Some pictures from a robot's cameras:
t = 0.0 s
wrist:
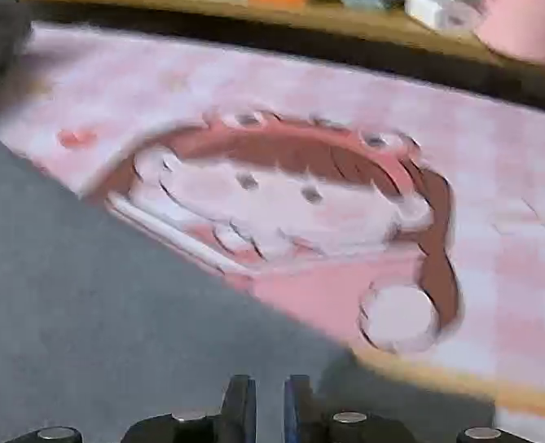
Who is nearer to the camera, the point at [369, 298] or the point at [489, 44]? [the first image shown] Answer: The point at [369, 298]
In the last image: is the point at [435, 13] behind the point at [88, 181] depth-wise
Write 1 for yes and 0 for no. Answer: 1
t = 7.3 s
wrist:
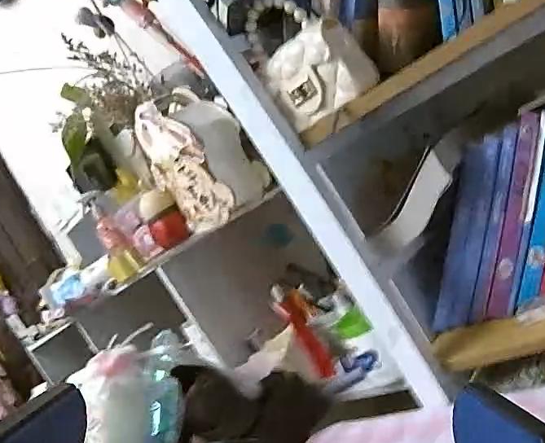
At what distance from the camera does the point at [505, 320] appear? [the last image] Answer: ~24.6 in
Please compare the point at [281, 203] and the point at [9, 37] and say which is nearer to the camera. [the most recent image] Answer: The point at [281, 203]
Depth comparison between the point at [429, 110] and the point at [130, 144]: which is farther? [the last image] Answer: The point at [130, 144]
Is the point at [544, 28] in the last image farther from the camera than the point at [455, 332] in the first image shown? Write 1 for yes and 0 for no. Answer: 1
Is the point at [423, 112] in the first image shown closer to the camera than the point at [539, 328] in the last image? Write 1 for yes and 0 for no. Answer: 1
